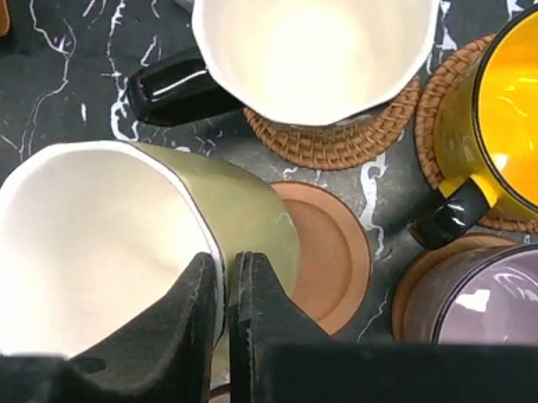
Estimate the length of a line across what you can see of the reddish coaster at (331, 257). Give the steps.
Physical span ≈ 7.6 cm
Opposite edges: (316, 187), (339, 328)
Span in the image = √((339 − 316)² + (328 − 187)²) = 143 px
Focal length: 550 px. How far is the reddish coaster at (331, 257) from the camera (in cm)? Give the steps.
Distance = focal length × physical span / span in the image = 550 × 7.6 / 143 = 29.2 cm
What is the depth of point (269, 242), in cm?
18.3
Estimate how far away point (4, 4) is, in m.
0.319
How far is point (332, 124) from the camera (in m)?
0.190
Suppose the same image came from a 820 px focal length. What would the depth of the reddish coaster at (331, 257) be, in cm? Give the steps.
Distance = focal length × physical span / span in the image = 820 × 7.6 / 143 = 43.6 cm
